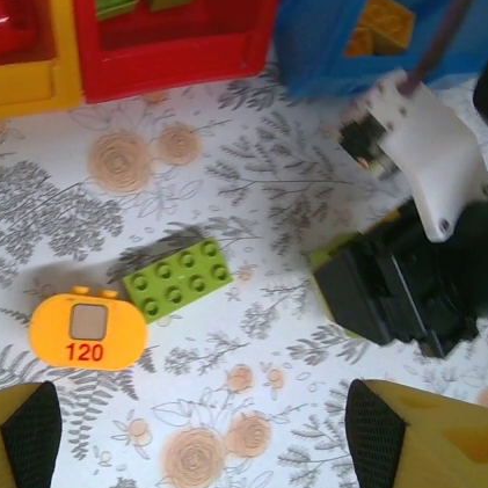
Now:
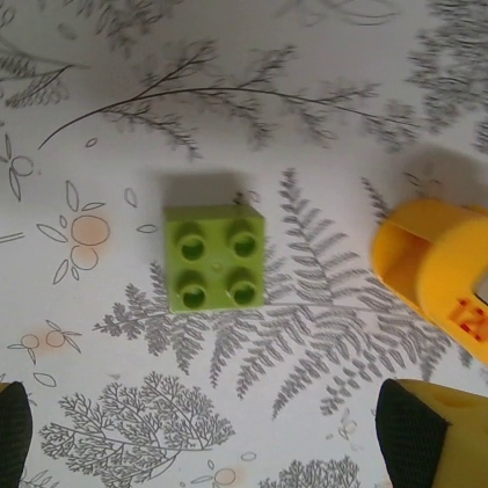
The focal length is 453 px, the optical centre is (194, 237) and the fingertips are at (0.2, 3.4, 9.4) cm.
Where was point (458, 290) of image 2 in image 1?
[62, 342]
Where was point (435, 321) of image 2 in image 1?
[63, 366]
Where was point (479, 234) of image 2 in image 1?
[51, 307]
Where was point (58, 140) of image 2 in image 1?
out of view
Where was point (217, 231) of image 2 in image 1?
out of view
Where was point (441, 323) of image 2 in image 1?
[68, 365]
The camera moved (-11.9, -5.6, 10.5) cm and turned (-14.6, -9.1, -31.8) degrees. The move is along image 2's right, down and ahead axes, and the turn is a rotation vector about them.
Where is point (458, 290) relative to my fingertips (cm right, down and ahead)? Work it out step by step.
Same point in image 1: (62, 342)
Lens distortion: small
Without the rotation = (62, 342) rotated by (14.6, 9.1, 31.8) degrees = (132, 167)
Shift in x = 132 - 458 = -326 px
Pixels from centre = 132 - 194 = -62 px
Depth = (focal length * move right - pixels from centre * move ahead) / shift = (453 * (-11.9) - (-62) * 10.5) / (-326) = (-5390.7 - (-651)) / (-326) = -4739.7 / (-326) = 14.5 cm
Right of the camera = (x - centre x) * depth / focal length = (458 - 194) * 14.5 / 453 = 8.5 cm
Down from the camera = (y - centre y) * depth / focal length = (290 - 237) * 14.5 / 453 = 1.7 cm
From the fingertips = (right, down, depth) - fingertips = (8.5, 1.7, 14.5) - (0.2, 3.4, 9.4) = (8.3, -1.7, 5.1) cm
If I closed now, would that point be between the fingertips? no
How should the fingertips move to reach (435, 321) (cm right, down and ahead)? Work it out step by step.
Same point in image 1: (63, 366)
Lens distortion: small
Without the rotation = (63, 366) rotated by (14.6, 9.1, 31.8) degrees = (122, 187)
Shift in x = 122 - 435 = -313 px
Pixels from centre = 122 - 194 = -72 px
Depth = (focal length * move right - pixels from centre * move ahead) / shift = (453 * (-11.9) - (-72) * 10.5) / (-313) = (-5390.7 - (-756)) / (-313) = -4634.7 / (-313) = 14.8 cm
Right of the camera = (x - centre x) * depth / focal length = (435 - 194) * 14.8 / 453 = 7.9 cm
Down from the camera = (y - centre y) * depth / focal length = (321 - 237) * 14.8 / 453 = 2.7 cm
From the fingertips = (right, down, depth) - fingertips = (7.9, 2.7, 14.8) - (0.2, 3.4, 9.4) = (7.7, -0.7, 5.4) cm
If I closed now, would that point be between the fingertips? no
